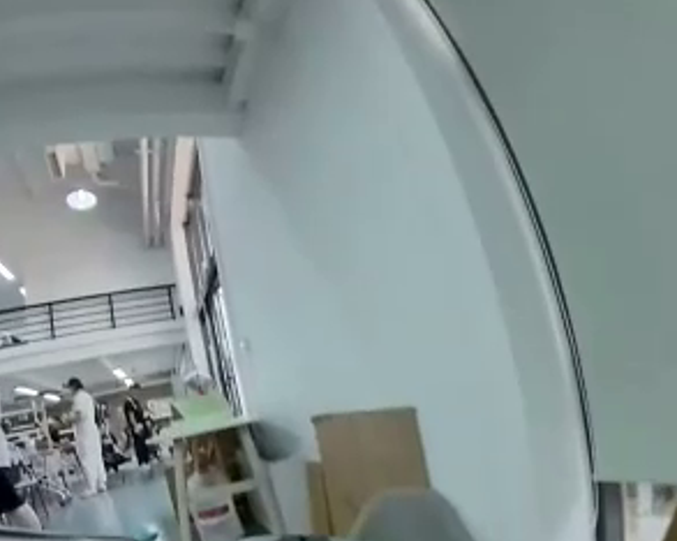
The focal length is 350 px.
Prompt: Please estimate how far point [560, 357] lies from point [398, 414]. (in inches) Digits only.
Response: 18.5

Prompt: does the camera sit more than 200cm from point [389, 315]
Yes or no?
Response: no

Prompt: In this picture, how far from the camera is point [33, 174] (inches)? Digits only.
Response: 204.0

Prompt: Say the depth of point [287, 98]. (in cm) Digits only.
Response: 149.5

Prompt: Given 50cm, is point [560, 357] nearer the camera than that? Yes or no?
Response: no

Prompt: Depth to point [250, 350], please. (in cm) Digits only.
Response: 232.9

